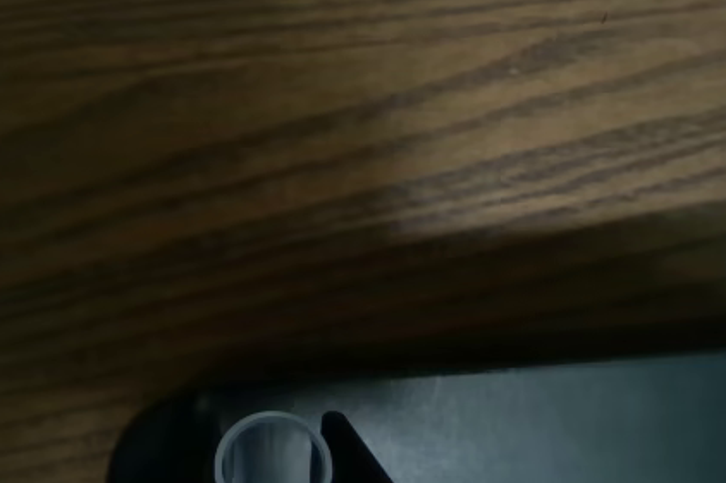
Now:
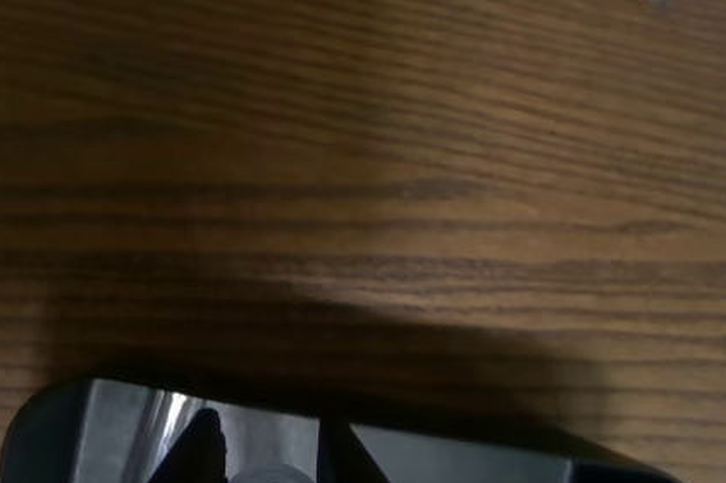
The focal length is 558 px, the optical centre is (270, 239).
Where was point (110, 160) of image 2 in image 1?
[147, 136]
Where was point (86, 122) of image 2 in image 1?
[108, 100]
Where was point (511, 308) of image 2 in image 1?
[692, 176]
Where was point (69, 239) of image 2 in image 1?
[126, 241]
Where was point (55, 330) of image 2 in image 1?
[140, 350]
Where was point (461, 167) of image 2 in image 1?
[575, 16]
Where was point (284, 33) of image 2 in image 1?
out of view
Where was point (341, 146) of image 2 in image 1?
[414, 37]
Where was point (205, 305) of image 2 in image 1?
[303, 274]
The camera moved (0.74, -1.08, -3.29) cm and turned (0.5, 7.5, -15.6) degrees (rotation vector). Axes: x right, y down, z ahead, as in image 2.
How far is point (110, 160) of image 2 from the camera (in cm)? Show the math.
In image 1: (147, 136)
Lens distortion: small
With the camera's turn undone = (147, 136) rotated by (-0.5, -7.5, 15.6) degrees = (102, 97)
Parallax in y = 97 − 160 = -63 px
Pixels from centre = 97 − 239 = -142 px
Depth = (focal length × move down − pixels from centre × move ahead) ÷ parallax = (558 × (-1.08) − (-142) × (-3.29)) ÷ (-63) = (-602.64 − 467.18) ÷ (-63) = -1069.82 ÷ (-63) = 17.0 cm
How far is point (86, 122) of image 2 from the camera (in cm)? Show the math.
In image 1: (108, 100)
Lens distortion: small
With the camera's turn undone = (108, 100) rotated by (-0.5, -7.5, 15.6) degrees = (72, 49)
Parallax in y = 49 − 122 = -73 px
Pixels from centre = 49 − 239 = -190 px
Depth = (focal length × move down − pixels from centre × move ahead) ÷ parallax = (558 × (-1.08) − (-190) × (-3.29)) ÷ (-73) = (-602.64 − 625.1) ÷ (-73) = -1227.74 ÷ (-73) = 16.8 cm
